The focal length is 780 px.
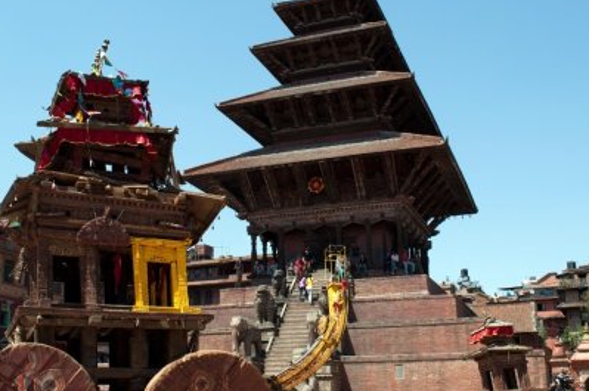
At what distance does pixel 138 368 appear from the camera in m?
10.8

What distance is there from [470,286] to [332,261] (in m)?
35.1

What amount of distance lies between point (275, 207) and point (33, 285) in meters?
24.3

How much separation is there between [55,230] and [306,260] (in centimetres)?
2244

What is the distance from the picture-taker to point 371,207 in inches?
1309

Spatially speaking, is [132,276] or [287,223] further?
[287,223]

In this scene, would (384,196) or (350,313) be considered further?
(384,196)

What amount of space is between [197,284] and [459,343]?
48.2m

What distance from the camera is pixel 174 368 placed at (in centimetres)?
996

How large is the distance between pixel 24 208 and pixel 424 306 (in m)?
18.4

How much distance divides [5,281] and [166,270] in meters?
36.9

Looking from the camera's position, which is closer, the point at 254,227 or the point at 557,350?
the point at 254,227

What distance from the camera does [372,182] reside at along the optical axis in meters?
33.7

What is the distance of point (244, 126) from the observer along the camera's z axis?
128ft

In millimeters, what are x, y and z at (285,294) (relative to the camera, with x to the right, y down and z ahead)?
(-347, 3862, 30386)

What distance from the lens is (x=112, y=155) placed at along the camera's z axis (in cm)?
1266

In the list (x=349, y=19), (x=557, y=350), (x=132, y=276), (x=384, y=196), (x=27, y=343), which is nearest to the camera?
(x=27, y=343)

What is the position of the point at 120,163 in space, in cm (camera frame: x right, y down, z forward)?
(-285, -53, 1270)

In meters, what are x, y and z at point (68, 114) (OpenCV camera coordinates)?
(-3.64, -1.31, 12.52)

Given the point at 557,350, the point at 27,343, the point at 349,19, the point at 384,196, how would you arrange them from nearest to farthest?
the point at 27,343, the point at 384,196, the point at 349,19, the point at 557,350

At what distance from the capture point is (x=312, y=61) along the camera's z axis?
3948cm

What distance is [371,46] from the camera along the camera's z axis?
1496 inches

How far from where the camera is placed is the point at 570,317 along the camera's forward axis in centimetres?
7829
